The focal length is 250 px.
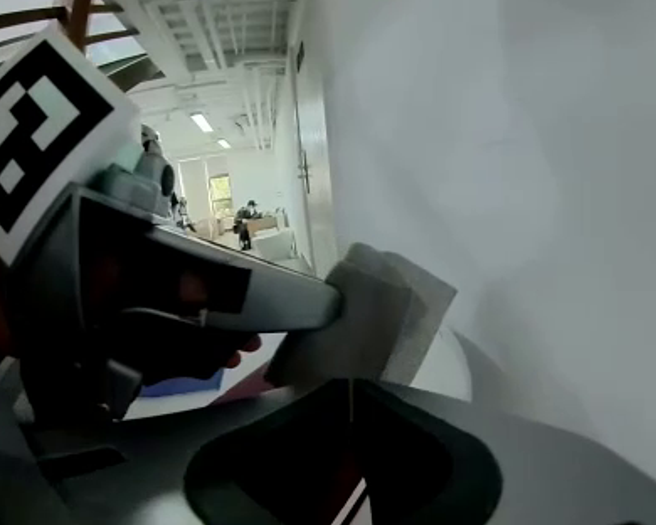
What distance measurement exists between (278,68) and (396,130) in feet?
8.680

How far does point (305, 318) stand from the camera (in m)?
0.115

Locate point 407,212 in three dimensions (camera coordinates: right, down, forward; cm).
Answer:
(18.0, -11.3, 55.1)

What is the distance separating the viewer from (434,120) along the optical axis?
392 mm

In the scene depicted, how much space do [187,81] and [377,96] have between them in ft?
10.226

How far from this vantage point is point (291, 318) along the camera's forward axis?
0.110 metres

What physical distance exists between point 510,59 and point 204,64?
3.294m

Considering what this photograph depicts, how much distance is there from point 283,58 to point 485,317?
2.896 meters

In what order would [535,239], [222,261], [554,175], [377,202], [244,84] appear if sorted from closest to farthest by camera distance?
[222,261]
[554,175]
[535,239]
[377,202]
[244,84]

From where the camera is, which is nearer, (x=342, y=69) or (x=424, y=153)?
(x=424, y=153)

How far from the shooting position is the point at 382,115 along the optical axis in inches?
22.37

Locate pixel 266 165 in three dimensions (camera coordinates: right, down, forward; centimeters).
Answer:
(-119.0, -183.9, 465.4)

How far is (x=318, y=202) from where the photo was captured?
5.242ft

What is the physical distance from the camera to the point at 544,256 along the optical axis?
0.245 m

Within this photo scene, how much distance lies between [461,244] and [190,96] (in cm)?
384.3

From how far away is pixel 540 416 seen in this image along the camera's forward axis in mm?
262

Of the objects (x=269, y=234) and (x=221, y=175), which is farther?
(x=221, y=175)

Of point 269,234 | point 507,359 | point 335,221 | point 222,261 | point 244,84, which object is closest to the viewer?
point 222,261

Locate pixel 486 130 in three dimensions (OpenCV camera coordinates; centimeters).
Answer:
(21.7, -18.4, 28.8)

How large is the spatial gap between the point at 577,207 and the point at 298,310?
29.5cm

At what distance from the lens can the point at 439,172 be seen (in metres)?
0.413

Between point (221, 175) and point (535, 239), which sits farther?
point (221, 175)

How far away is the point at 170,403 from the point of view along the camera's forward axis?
0.263 metres
